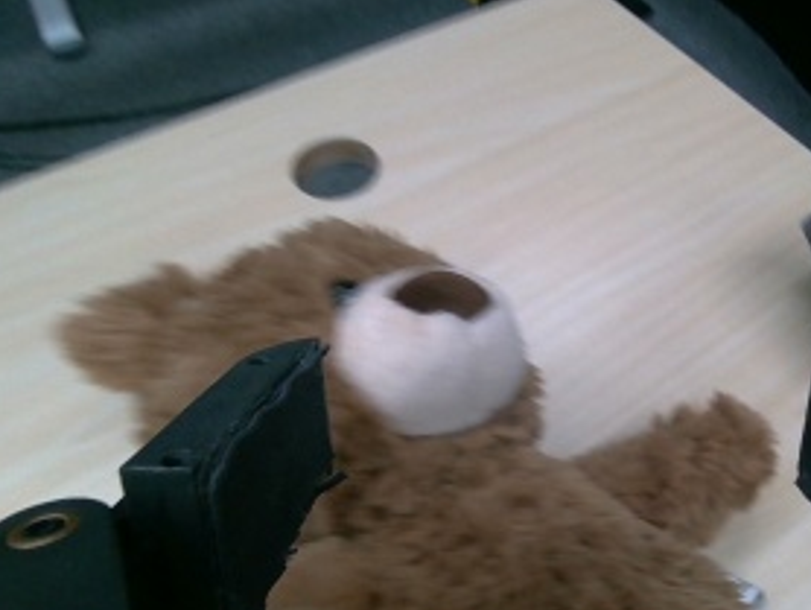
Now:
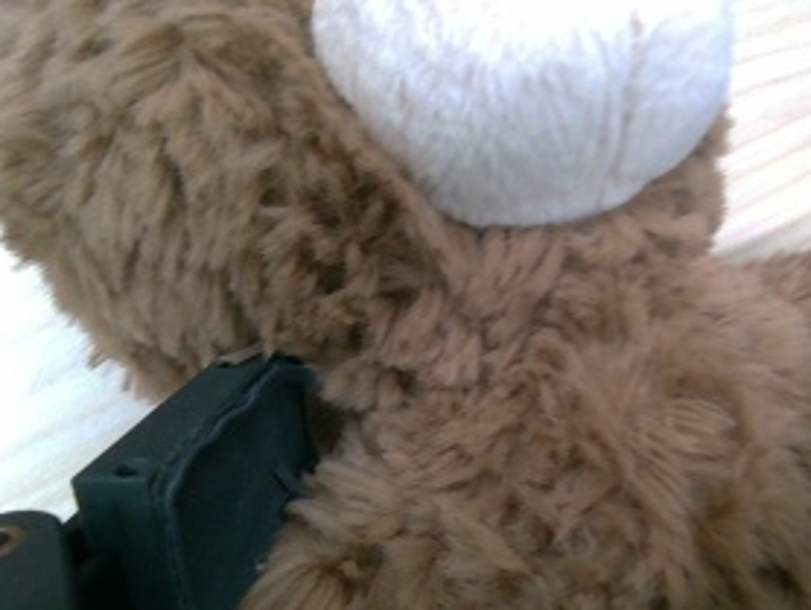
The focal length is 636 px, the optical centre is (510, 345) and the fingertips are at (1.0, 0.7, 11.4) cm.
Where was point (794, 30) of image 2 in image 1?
[622, 255]
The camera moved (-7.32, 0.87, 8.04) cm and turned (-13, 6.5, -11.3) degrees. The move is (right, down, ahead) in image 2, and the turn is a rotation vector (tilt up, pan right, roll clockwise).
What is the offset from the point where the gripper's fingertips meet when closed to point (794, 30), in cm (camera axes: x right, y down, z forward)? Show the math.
Same point in image 1: (622, 255)
Lens distortion: small
Without the rotation = (622, 255) rotated by (13, -6.5, 11.3) degrees = (584, 122)
Parallax in x = 584 - 794 = -210 px
Pixels from centre = 584 - 510 = 74 px
Depth = (focal length * move right - pixels from centre * move ahead) / parallax = (636 * (-7.32) - 74 * 8.04) / (-210) = (-4655.52 - 594.96) / (-210) = -5250.48 / (-210) = 25.0 cm
Right of the camera ~ 11.3 cm
Down from the camera ~ -12.5 cm
From the fingertips = (right, down, depth) - fingertips = (11.3, -12.5, 25.0) - (1.0, 0.7, 11.4) = (10.3, -13.2, 13.6) cm
Between the fingers? no
